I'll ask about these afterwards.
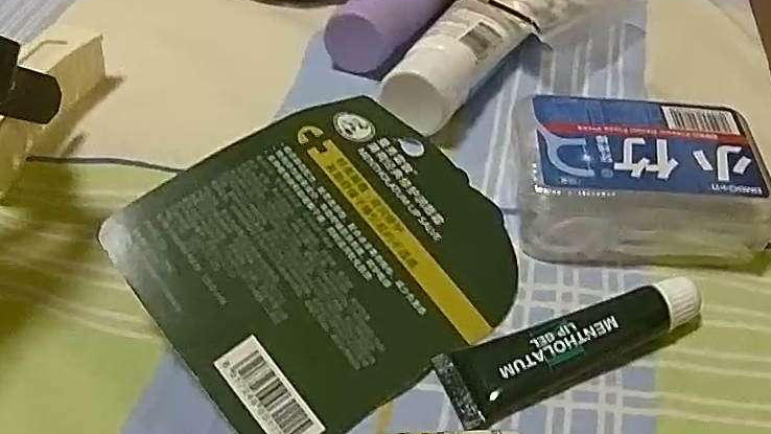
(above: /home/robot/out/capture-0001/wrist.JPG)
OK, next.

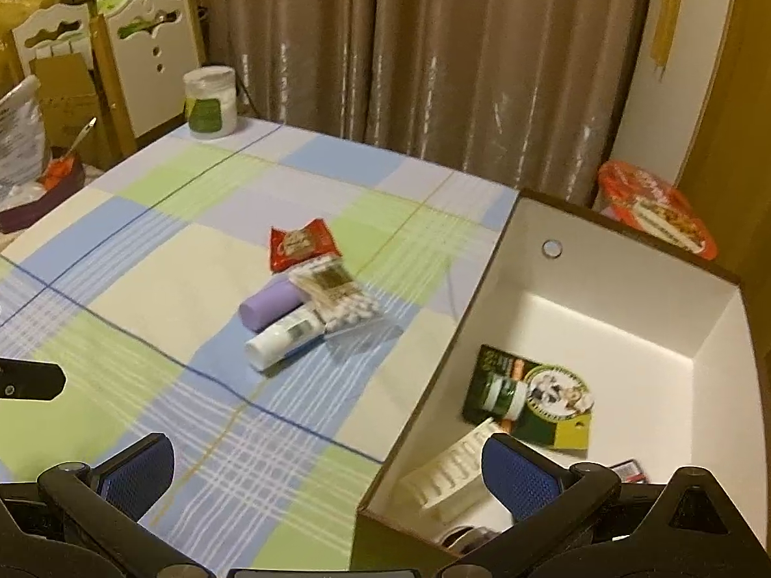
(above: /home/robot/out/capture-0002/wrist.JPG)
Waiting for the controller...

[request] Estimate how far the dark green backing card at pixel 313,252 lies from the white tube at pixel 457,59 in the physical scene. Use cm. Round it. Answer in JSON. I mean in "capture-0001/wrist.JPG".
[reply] {"value_cm": 10}
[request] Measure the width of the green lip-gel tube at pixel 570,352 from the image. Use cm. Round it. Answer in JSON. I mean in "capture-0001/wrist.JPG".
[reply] {"value_cm": 2}
